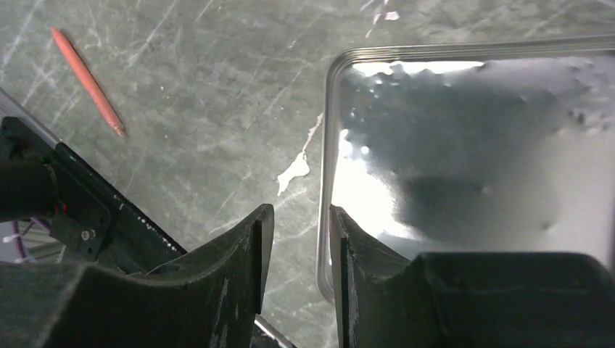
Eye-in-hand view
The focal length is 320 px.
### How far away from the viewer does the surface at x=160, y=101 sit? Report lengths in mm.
290mm

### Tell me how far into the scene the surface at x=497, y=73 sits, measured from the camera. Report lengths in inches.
7.6in

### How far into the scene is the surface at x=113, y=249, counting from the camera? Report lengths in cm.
32.7cm

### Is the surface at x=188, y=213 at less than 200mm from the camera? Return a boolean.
False

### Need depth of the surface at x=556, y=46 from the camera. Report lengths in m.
0.181m

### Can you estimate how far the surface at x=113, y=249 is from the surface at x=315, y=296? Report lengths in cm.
22.5cm

